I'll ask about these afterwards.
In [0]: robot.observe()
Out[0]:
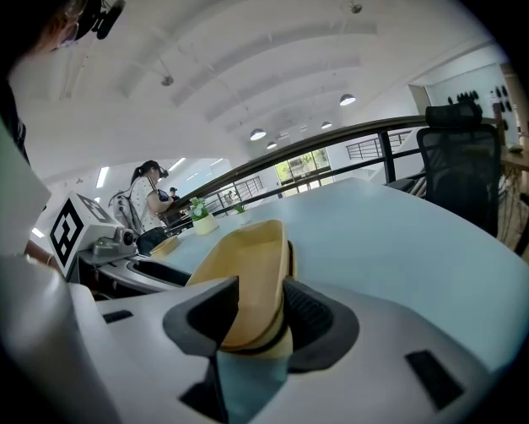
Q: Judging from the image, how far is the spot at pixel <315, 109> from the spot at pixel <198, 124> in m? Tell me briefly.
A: Around 5.10 metres, point to point.
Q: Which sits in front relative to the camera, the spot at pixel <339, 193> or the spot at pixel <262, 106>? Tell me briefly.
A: Pretty sure it's the spot at pixel <339, 193>.
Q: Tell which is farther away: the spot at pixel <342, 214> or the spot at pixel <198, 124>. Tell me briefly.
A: The spot at pixel <198, 124> is farther.
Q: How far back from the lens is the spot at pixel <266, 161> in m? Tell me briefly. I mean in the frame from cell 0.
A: The camera is 0.74 metres from the spot at pixel <266, 161>.
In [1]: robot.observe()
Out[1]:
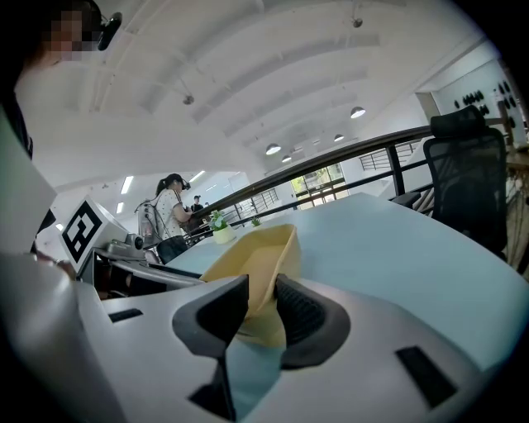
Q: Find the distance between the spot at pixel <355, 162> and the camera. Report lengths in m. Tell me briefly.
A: Estimated at 6.05 metres.
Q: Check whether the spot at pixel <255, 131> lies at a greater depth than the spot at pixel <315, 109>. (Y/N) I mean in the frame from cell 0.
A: N
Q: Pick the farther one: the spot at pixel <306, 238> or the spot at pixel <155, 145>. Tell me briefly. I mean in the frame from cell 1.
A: The spot at pixel <155, 145> is the farther one.
